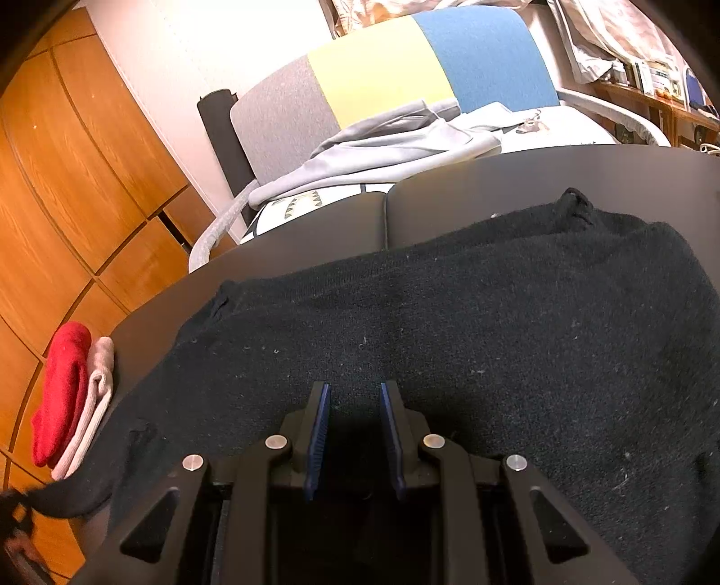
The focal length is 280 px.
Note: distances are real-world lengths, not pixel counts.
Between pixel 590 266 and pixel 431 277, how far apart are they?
10.1 cm

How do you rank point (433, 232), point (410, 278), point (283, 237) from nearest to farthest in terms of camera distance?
point (410, 278) < point (433, 232) < point (283, 237)

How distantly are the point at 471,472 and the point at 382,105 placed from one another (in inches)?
36.38

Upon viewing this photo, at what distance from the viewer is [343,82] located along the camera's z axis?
2.115ft

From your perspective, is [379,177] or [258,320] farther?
[379,177]

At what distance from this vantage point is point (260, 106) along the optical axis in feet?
2.478

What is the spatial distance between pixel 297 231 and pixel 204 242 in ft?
1.635

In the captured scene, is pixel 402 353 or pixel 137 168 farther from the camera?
pixel 137 168

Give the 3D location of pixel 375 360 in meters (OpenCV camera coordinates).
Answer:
(0.011, 0.022, 0.137)

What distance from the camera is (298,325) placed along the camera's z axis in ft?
0.557

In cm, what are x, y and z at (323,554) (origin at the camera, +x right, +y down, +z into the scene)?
(-1.3, 9.9, 8.3)

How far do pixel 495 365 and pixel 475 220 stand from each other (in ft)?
0.455

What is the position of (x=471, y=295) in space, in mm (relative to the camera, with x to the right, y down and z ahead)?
(63, -11, 139)

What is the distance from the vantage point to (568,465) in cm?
6.9

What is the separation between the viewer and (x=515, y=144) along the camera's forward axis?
1.500 ft

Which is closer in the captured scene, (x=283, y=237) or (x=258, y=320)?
(x=258, y=320)

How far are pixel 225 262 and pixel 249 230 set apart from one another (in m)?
0.416

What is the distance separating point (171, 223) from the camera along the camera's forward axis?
1.077 meters

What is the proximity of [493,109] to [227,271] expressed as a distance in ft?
2.344

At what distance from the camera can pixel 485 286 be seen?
0.138 meters

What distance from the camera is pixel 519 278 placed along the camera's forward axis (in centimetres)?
13.3

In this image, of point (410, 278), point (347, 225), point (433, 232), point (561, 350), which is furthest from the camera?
point (347, 225)

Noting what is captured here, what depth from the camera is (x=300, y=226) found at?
345 millimetres
